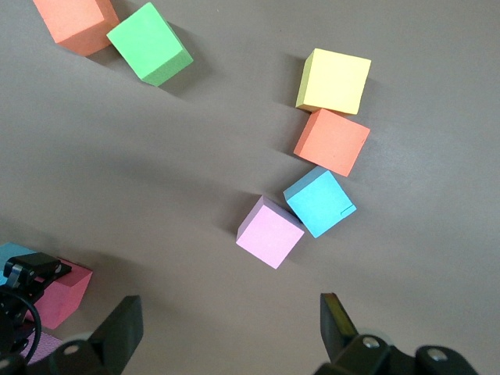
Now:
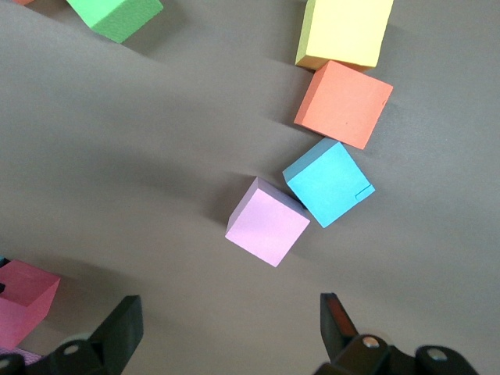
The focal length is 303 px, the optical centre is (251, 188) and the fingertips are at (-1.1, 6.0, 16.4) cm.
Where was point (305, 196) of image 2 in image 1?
[300, 212]
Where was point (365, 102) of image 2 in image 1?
[348, 141]
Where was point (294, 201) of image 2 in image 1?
[292, 216]
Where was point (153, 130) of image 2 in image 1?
[179, 155]
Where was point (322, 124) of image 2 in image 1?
[315, 156]
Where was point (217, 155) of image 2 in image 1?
[230, 177]
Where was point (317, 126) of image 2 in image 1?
[311, 157]
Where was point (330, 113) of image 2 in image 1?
[321, 148]
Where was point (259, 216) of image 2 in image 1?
[264, 227]
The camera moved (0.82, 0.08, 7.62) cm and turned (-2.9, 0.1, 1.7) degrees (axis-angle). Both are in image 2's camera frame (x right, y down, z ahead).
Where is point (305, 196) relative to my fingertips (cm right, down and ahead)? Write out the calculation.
In image 1: (300, 212)
Lens distortion: small
With the camera's turn undone = (300, 212) rotated by (2.9, -0.1, -1.7) degrees = (300, 195)
Parallax in x = 300 - 305 = -5 px, too small to triangulate
Depth by eye ≈ 28.6 cm
Right of the camera = (x - centre x) * depth / focal length = (305 - 251) * 28.6 / 303 = 5.1 cm
Down from the camera = (y - centre y) * depth / focal length = (196 - 188) * 28.6 / 303 = 0.8 cm
Offset = (right, down, depth) - fingertips = (5.1, 0.8, 28.6) - (-1.1, 6.0, 16.4) = (6.2, -5.2, 12.2) cm
Between the fingers? no
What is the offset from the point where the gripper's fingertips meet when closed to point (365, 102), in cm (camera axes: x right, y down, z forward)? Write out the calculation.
In image 1: (348, 141)
Lens distortion: small
With the camera's turn undone = (348, 141) rotated by (2.9, -0.1, -1.7) degrees = (347, 122)
Parallax in y = 122 - 102 = 20 px
Pixels from centre = 122 - 188 = -66 px
Depth = (focal length * move down - pixels from centre * move ahead) / parallax = (303 * 0.08 - (-66) * 7.62) / 20 = (24.24 - (-502.92)) / 20 = 527.16 / 20 = 26.4 cm
Right of the camera = (x - centre x) * depth / focal length = (365 - 251) * 26.4 / 303 = 9.9 cm
Down from the camera = (y - centre y) * depth / focal length = (102 - 188) * 26.4 / 303 = -7.5 cm
Offset = (right, down, depth) - fingertips = (9.9, -7.5, 26.4) - (-1.1, 6.0, 16.4) = (11.0, -13.5, 10.0) cm
Between the fingers? no
